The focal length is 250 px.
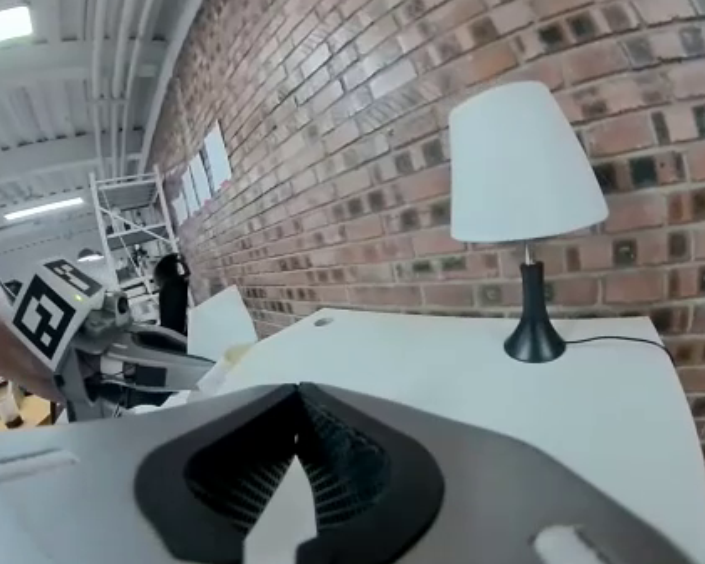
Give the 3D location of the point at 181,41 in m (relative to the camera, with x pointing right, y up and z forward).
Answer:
(-0.574, 0.887, 0.543)

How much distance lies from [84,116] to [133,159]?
965 mm

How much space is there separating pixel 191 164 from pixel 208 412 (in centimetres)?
99.0

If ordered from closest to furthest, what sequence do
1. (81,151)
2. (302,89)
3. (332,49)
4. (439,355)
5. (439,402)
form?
(439,402)
(439,355)
(332,49)
(302,89)
(81,151)

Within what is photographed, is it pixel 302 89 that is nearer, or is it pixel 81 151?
pixel 302 89

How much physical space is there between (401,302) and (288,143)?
396 millimetres

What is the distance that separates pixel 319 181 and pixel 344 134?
0.11 metres

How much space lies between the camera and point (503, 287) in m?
0.36

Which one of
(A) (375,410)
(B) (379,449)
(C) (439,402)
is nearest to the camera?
(B) (379,449)

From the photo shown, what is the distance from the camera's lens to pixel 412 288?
1.457 feet

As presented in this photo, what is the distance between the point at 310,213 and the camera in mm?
513

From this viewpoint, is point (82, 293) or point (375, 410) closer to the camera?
point (375, 410)

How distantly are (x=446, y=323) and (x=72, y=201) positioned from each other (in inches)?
112.14

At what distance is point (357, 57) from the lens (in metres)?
0.33

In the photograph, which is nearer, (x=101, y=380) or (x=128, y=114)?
(x=101, y=380)

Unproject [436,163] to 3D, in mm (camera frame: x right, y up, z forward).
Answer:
(127, 169, 347)

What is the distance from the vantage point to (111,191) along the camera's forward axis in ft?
4.75

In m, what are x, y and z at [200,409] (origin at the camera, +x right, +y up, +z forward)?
(-0.050, -0.046, 0.072)

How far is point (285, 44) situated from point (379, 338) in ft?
1.95

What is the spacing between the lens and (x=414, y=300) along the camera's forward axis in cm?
45.0

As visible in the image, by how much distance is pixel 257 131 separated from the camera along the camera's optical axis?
0.51m

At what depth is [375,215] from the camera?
0.43 metres

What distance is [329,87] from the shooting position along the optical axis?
37.9 cm
